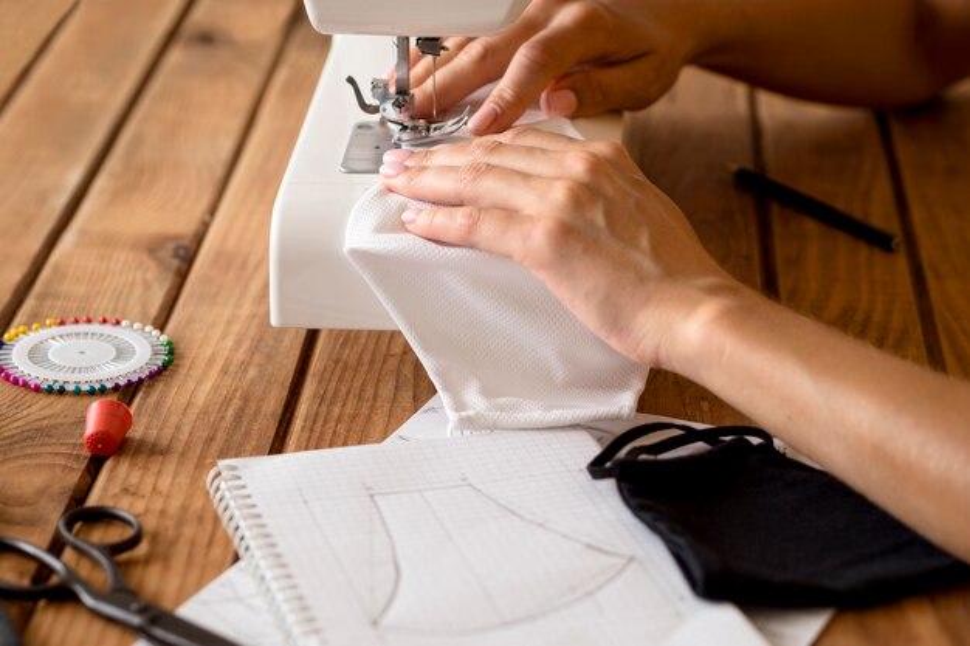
the face mask ear loop near <699, 437> → the surface at <853, 134> length (cm) ... 45.1
range to the sewing machine needle (cm) ... 122.3
the black pencil distance from lens (cm) ... 134.7
which nearer the black face mask or the surface at <70, 319> ... black face mask
the face mask ear loop near <699, 437> z distance from camera (cm) ... 107.6
the surface at <853, 134> camera distance (cm) ... 147.0
